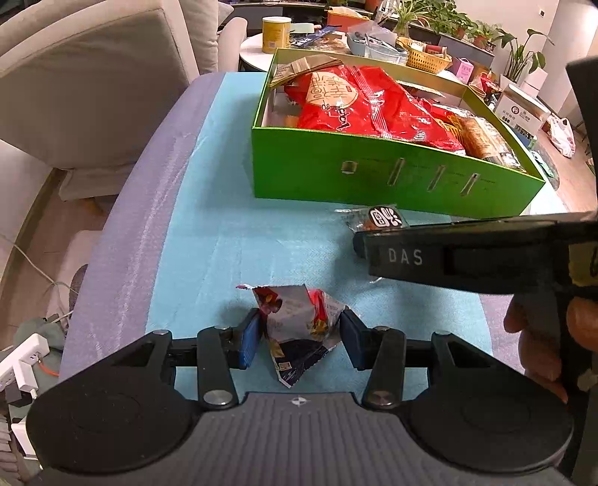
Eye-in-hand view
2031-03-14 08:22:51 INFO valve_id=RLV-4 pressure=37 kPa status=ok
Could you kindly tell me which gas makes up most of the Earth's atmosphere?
Nitrogen
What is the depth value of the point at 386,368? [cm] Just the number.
7.3
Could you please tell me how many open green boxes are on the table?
Just one
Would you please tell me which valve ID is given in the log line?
RLV-4
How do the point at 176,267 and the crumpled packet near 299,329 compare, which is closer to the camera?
crumpled packet near 299,329
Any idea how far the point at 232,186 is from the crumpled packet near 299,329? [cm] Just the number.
14.8
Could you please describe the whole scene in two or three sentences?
A black gripper holds a small shiny wrapped packet above a table with a light blue and lavender covering. An open green box filled with packaged snacks sits further back on the table, and part of another black device with a hand by it is on the right. A beige armchair stands at the upper left, with plants and assorted household items in the background.
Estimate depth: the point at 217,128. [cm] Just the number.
28.4
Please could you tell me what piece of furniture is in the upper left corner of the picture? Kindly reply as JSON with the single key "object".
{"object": "armchair"}
